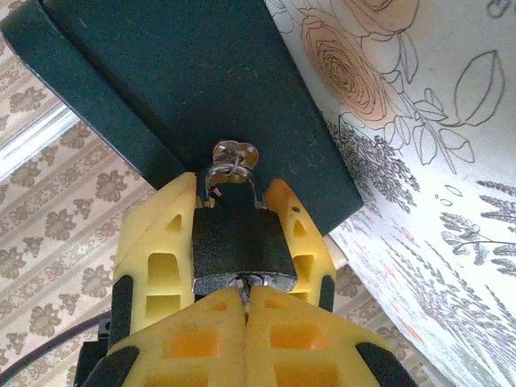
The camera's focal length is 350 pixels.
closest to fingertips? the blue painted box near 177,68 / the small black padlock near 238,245 The small black padlock.
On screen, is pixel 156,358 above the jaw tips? No.
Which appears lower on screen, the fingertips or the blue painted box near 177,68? The fingertips.
